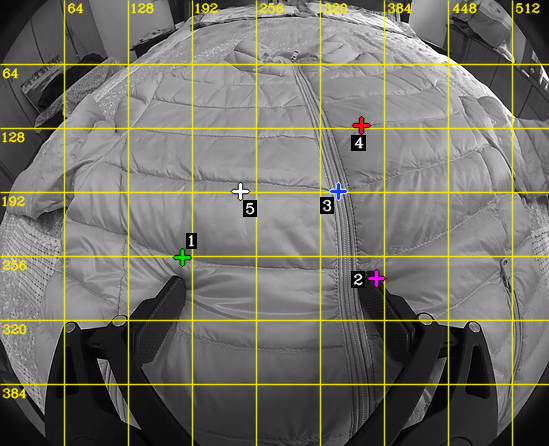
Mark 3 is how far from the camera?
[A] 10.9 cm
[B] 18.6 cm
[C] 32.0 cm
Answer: A
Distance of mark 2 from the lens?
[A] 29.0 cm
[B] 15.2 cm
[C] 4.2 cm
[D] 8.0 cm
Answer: D
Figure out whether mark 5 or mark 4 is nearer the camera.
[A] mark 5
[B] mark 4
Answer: A
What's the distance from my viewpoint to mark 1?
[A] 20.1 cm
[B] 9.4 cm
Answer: B
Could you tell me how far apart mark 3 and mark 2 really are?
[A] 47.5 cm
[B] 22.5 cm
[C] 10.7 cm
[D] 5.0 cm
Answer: D
